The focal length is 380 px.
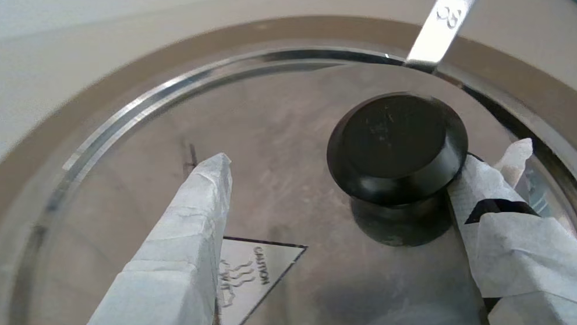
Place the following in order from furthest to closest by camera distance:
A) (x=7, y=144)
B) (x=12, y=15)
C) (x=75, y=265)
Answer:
(x=12, y=15)
(x=7, y=144)
(x=75, y=265)

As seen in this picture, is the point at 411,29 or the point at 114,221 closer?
the point at 114,221

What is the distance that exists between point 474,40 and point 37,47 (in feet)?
0.957

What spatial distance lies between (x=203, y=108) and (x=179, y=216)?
0.117 metres

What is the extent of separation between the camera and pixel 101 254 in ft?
0.493

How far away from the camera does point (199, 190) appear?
104mm

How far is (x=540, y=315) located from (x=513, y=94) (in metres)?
0.150

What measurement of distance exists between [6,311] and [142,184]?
0.219ft

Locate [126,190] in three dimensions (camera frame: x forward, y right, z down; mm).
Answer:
(170, -72, 13)

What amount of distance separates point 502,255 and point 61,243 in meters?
0.158

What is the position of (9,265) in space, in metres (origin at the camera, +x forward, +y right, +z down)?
(0.146, -0.108, 0.040)

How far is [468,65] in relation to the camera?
0.667 ft

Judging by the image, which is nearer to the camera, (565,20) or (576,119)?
(576,119)

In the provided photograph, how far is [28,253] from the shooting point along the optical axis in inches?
5.91

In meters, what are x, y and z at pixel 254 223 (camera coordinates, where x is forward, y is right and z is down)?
(0.153, -0.014, 0.025)

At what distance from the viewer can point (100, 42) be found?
0.271 meters

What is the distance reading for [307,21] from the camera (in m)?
0.247

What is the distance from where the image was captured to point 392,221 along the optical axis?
12.6 cm

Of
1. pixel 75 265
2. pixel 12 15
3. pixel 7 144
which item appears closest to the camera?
pixel 75 265

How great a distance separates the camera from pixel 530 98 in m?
0.184

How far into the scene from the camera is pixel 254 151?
17.8 cm

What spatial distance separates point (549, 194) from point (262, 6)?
227mm
